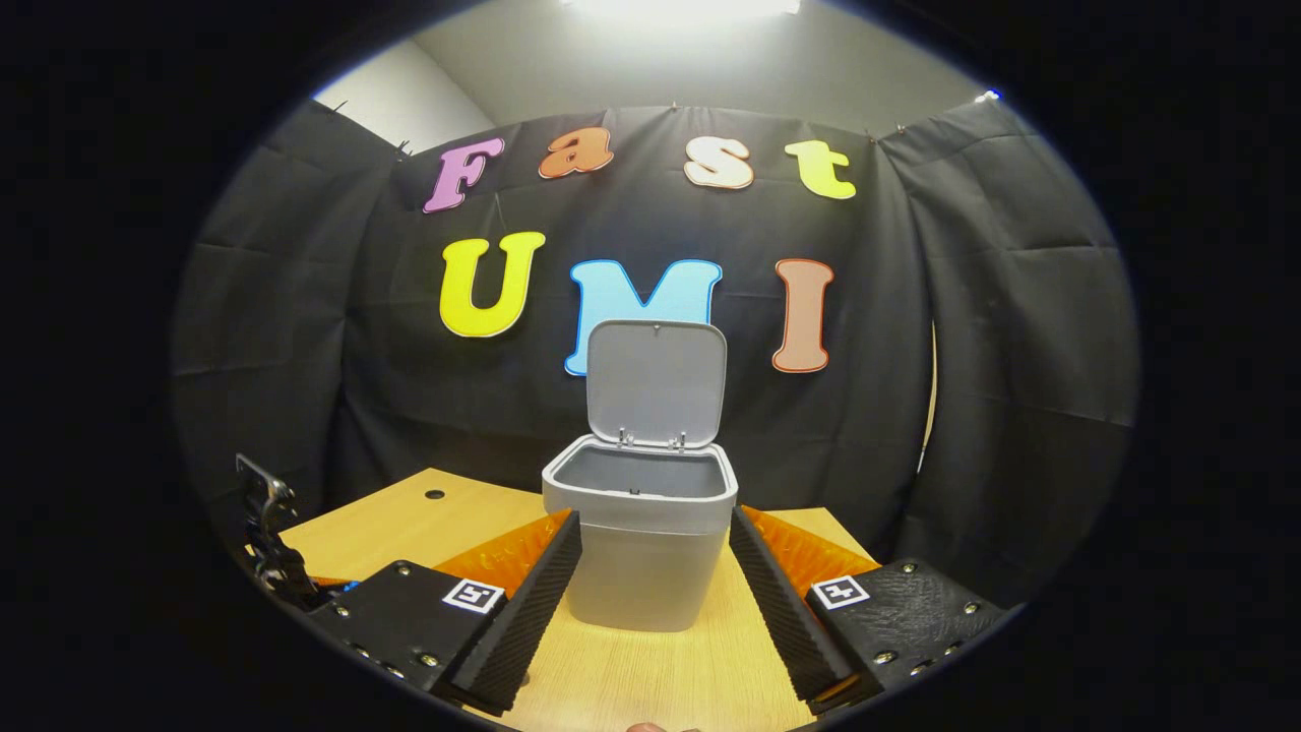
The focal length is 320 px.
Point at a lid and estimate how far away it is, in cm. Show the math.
Pixel: (657, 359)
Opposite edges: (586, 380), (723, 386)
Span in the image = sqrt((723 - 586)**2 + (386 - 380)**2) = 137 px
Actual span ~ 19.1 cm
Depth = focal length * actual span / span in the image = 320 * 19.1 / 137 = 44.6 cm
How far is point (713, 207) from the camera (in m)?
0.688
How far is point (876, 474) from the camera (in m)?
0.679
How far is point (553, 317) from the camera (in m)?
0.719
